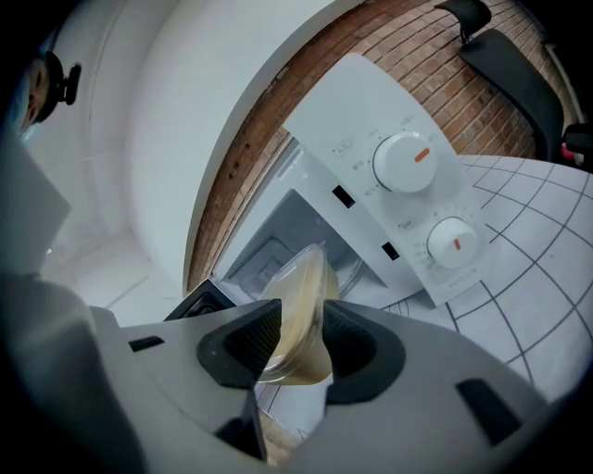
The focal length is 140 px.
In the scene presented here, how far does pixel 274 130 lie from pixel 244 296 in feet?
2.091

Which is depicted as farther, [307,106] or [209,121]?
[209,121]

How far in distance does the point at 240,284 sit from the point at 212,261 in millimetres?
1058

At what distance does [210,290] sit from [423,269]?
1.211 ft

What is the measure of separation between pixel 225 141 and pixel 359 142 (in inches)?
26.80

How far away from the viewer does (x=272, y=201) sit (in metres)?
0.157

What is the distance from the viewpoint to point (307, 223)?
1.517 ft

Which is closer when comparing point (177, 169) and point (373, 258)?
point (373, 258)

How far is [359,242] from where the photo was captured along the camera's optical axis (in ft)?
0.472

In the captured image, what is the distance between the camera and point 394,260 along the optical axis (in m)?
0.139

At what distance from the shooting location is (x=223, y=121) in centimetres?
43.2

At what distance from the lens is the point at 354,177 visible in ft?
0.298

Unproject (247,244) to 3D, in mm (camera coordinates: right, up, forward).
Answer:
(-78, -16, 206)

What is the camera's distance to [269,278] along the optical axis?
419 millimetres

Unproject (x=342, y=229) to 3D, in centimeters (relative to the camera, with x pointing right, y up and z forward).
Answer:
(4.6, 0.6, 14.4)

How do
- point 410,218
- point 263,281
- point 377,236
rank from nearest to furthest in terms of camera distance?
point 410,218, point 377,236, point 263,281

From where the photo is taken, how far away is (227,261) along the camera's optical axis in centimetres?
24.2
